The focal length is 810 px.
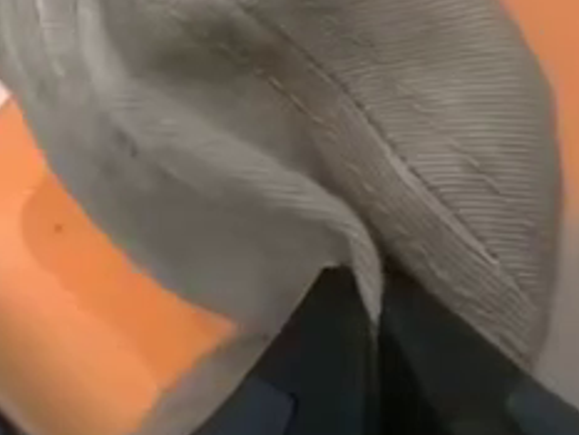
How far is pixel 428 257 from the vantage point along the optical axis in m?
0.115

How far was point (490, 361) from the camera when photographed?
74mm

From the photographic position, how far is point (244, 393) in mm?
69

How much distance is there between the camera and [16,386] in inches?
12.62

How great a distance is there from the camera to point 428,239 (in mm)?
114

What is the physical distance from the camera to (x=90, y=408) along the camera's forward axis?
337 mm

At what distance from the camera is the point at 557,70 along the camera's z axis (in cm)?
28.8

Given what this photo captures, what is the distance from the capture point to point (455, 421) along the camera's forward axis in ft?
0.219

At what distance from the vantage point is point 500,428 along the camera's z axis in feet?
0.209
